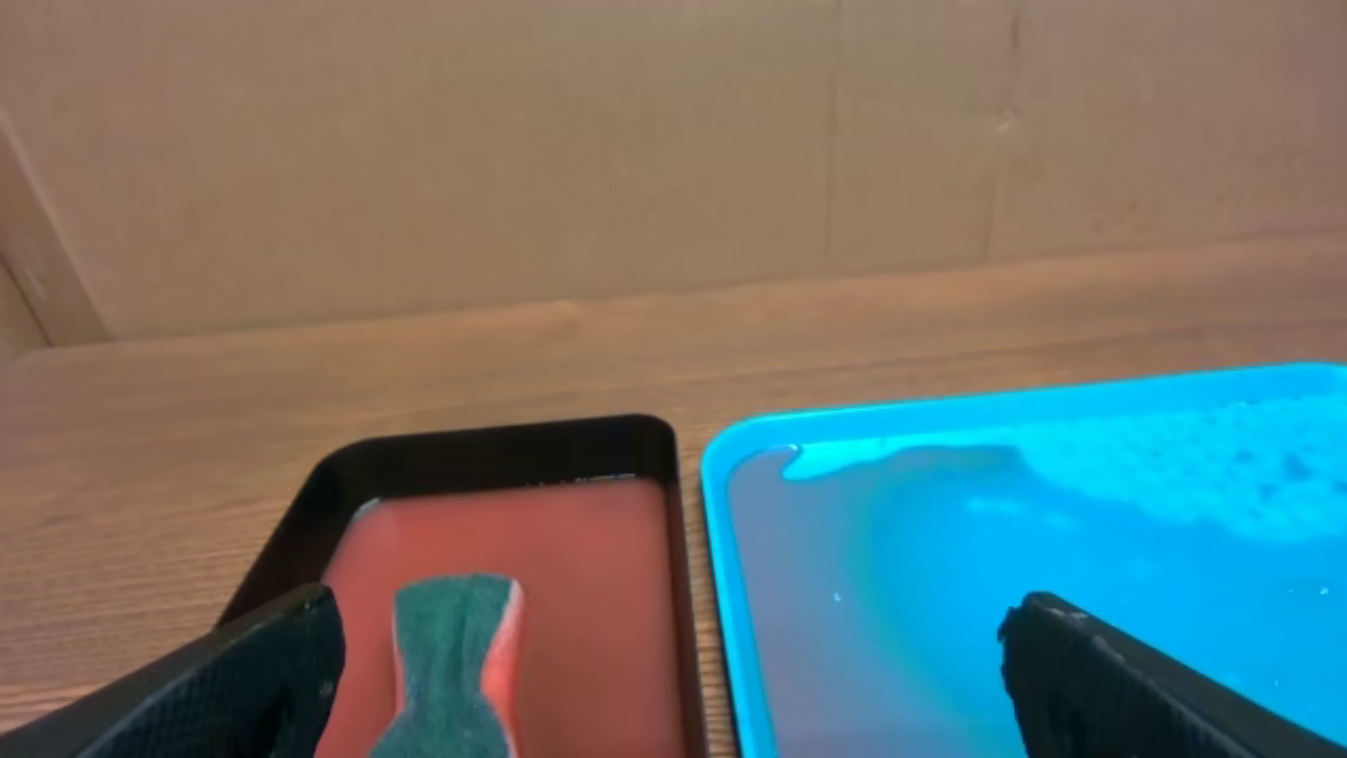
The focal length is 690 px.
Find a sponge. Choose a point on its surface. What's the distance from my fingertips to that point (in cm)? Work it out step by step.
Where the fingertips would meet: at (669, 623), depth ~ 9.5 cm
Sponge: at (455, 611), depth ~ 27.5 cm
Forward = object depth - fingertip depth = 27.5 - 9.5 = 18.0 cm
Right of the fingertips ~ -8.8 cm
Down from the fingertips ~ 5.9 cm
Distance = sqrt(forward**2 + right**2 + down**2) = sqrt(18.0**2 + (-8.8)**2 + 5.9**2) = 20.9 cm
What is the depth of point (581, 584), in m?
0.319
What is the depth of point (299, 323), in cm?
62.7
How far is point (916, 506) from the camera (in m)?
0.351
